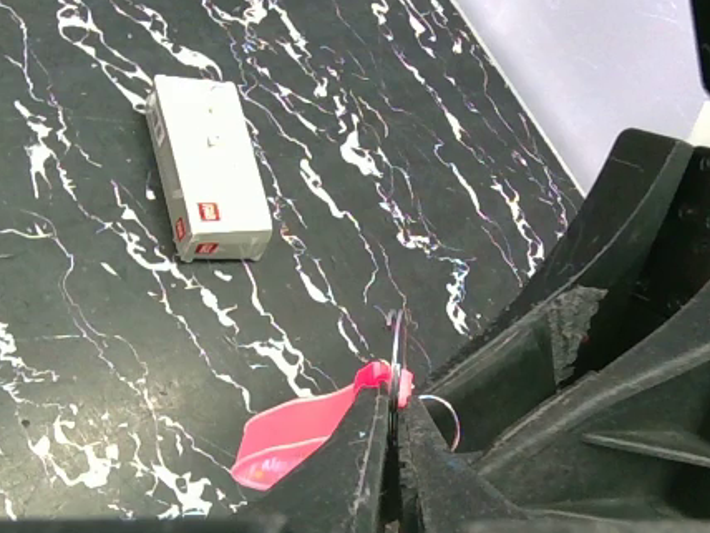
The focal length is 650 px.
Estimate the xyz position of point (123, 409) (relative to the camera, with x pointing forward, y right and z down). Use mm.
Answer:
(363, -128, 79)

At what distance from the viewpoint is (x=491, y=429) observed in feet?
0.589

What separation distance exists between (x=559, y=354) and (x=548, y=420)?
0.039 metres

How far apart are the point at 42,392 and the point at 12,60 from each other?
209 millimetres

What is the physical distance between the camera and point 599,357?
0.629ft

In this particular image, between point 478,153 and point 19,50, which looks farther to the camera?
point 478,153

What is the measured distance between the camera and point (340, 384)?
0.437 m

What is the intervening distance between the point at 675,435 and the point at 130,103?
396 millimetres

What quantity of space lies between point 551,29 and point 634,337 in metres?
0.566

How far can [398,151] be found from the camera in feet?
1.826

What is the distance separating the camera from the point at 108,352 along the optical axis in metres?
0.373

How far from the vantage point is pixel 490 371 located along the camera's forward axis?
17.3 cm

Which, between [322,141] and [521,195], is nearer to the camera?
[322,141]

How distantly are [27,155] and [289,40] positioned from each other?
0.767ft

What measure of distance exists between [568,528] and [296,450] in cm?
17.8

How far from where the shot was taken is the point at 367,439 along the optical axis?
0.352 ft

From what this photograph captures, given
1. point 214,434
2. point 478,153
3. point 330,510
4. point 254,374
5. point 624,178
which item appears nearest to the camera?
point 330,510

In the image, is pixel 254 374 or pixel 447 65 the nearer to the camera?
pixel 254 374

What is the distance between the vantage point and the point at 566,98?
690 millimetres

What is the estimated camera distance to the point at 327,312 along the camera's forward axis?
455 millimetres

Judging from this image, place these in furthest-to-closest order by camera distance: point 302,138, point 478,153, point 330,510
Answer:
point 478,153 > point 302,138 > point 330,510

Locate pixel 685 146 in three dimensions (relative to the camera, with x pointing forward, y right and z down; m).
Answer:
(0.184, 0.095, -0.034)

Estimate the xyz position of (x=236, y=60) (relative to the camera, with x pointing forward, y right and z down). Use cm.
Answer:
(50.9, -8.8, -15.4)
